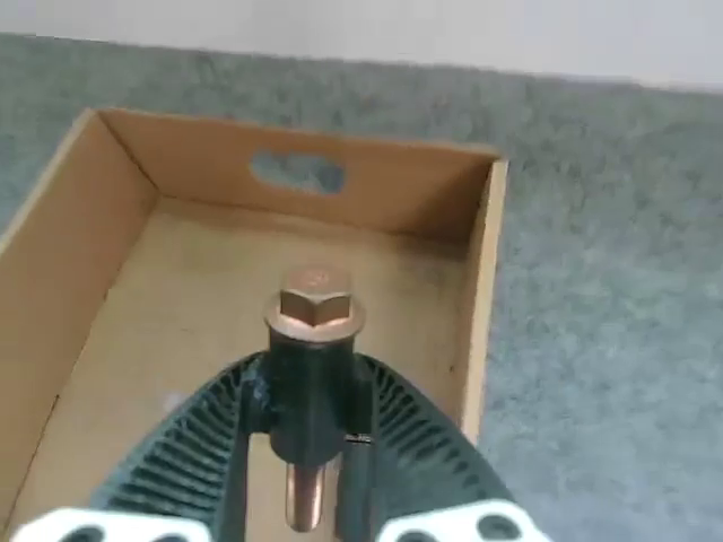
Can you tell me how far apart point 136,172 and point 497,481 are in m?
0.260

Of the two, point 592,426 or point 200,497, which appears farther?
point 592,426

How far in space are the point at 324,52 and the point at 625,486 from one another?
0.965 ft

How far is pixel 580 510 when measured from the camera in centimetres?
20.2

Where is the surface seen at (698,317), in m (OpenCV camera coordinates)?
(0.154, 0.025, 0.232)

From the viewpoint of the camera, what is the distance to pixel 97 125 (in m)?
0.254

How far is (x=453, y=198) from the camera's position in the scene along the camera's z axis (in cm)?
24.1

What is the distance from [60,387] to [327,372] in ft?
0.677

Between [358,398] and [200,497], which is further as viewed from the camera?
[358,398]

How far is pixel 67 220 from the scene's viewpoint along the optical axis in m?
0.245

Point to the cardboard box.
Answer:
(373, 194)

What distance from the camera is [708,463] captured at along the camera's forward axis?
0.668 feet

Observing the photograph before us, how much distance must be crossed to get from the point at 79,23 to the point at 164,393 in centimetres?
28.8

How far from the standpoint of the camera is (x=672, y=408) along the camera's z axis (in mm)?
215

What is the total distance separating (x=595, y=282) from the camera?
0.246m

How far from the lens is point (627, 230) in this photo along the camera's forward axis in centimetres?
25.7

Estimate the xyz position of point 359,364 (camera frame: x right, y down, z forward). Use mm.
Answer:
(1, 24, 119)

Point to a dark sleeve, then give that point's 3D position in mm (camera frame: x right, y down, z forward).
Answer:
[302,413], at (-12, 34, 114)

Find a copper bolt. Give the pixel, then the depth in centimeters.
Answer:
(313,308), 10.6 centimeters

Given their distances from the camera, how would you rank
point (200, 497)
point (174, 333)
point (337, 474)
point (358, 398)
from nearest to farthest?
point (200, 497)
point (358, 398)
point (337, 474)
point (174, 333)
